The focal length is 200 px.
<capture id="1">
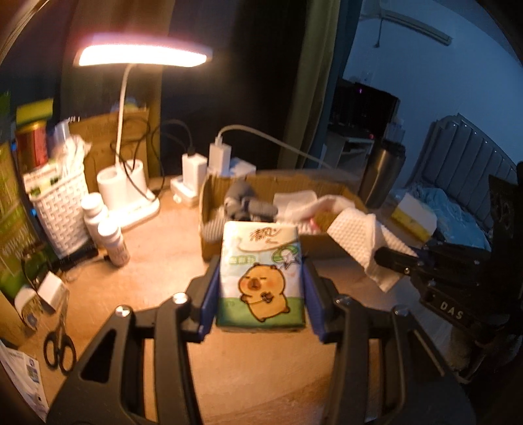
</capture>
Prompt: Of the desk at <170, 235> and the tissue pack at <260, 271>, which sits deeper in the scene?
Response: The desk.

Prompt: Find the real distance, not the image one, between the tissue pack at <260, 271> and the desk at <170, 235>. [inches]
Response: 9.2 in.

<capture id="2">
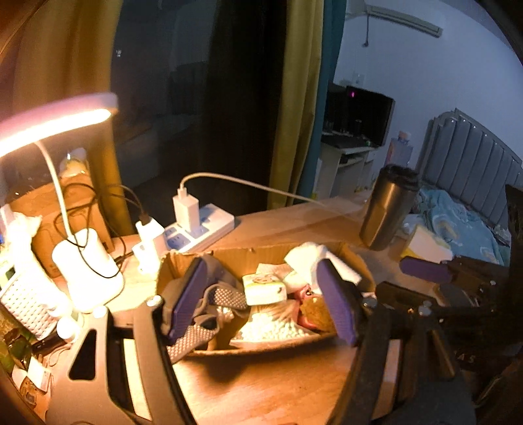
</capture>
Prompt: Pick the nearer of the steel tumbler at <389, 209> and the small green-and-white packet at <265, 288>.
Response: The small green-and-white packet.

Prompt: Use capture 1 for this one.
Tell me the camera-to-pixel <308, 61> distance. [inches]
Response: 27.3 in.

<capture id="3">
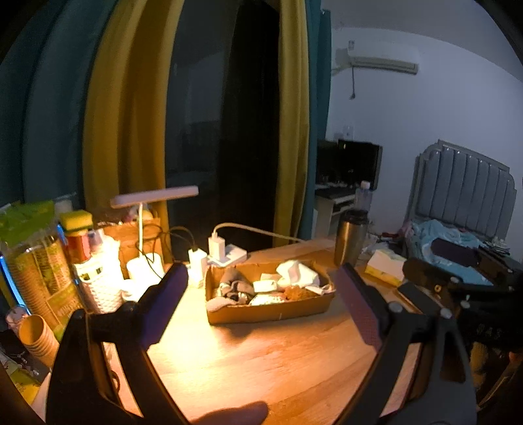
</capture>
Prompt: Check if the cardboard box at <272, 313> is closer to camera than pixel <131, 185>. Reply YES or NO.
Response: YES.

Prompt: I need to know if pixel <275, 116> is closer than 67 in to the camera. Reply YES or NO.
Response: YES.

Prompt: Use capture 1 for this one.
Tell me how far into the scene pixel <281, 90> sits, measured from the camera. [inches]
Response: 34.4 in.

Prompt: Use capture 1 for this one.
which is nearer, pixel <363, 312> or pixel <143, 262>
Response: Pixel <363, 312>.

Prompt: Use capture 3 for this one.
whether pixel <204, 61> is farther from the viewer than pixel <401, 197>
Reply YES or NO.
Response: NO.

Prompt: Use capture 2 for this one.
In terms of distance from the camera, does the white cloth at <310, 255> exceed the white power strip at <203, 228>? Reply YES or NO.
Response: NO.

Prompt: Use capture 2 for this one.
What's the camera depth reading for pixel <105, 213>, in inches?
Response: 13.3 in.

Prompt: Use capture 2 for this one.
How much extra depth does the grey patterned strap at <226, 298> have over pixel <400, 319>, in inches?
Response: 5.7 in.

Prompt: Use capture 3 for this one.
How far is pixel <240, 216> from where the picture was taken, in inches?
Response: 47.1 in.

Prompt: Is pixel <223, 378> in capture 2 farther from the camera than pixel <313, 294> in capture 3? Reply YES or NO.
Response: NO.

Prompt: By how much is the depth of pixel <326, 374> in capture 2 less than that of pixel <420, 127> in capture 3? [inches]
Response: 49.6 in.

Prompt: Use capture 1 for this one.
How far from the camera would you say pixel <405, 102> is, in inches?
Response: 53.4 in.

